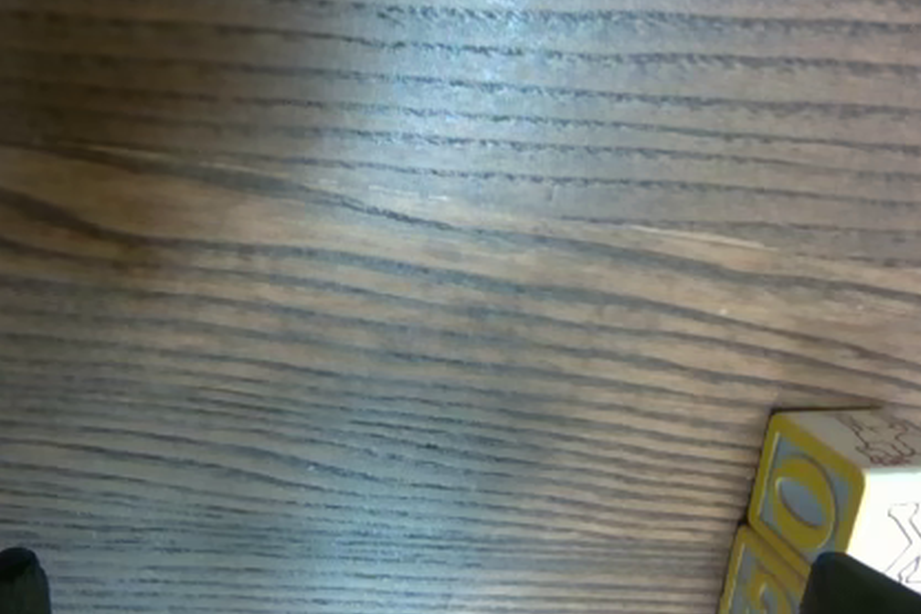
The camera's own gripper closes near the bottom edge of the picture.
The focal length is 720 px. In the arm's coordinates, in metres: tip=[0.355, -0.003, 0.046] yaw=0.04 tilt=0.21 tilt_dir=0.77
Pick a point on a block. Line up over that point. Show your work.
Block: pixel (875, 493)
Going straight down, the gripper lands at: (368, 420)
Offset right in the image: about 0.094 m
Offset up in the image: about -0.007 m
Image right, in the arm's axes = (cos(yaw), sin(yaw)) = (cos(0.04), sin(0.04)) = (0.999, 0.040)
Image up, in the arm's axes = (-sin(yaw), cos(yaw)) = (-0.040, 0.999)
Move = offset right * image right + offset up * image up = 0.094 * (0.999, 0.040) + (-0.007) * (-0.040, 0.999) = (0.094, -0.003) m
Goal = tip + move = (0.355, -0.003) + (0.094, -0.003) = (0.449, -0.006) m
Length of the move = sqrt(0.094^2 + (-0.003)^2) = 0.094 m
Lined up already (within 0.02 m)? 0.094 >= 0.02, so no
